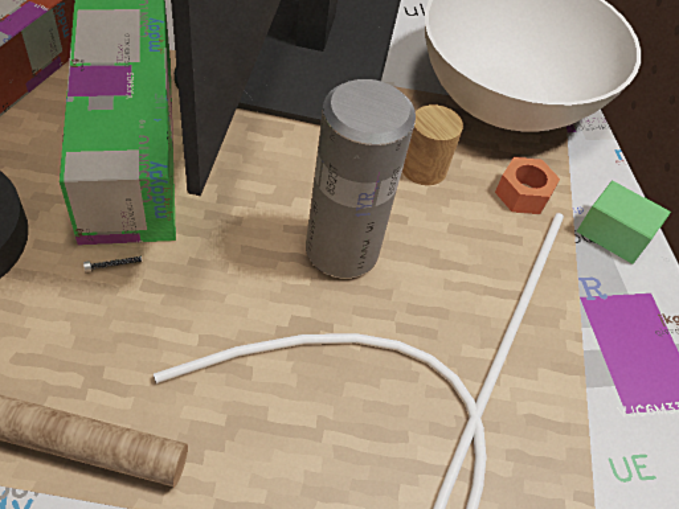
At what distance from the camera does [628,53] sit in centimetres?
60.6

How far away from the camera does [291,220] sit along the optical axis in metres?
0.532

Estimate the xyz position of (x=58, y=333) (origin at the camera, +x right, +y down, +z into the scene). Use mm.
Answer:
(-181, 51, 451)

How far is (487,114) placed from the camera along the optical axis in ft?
1.882

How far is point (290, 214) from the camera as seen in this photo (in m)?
0.535

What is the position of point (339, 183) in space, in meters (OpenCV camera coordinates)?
(-0.001, -0.042, 0.430)

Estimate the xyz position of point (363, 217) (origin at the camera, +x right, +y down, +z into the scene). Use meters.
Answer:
(0.014, -0.022, 0.450)

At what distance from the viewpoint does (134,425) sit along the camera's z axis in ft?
1.375

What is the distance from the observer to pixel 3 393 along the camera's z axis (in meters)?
0.421

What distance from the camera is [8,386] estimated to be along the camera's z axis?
42.4cm

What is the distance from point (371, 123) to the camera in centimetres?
40.5

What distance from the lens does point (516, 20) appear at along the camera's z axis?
66.6cm
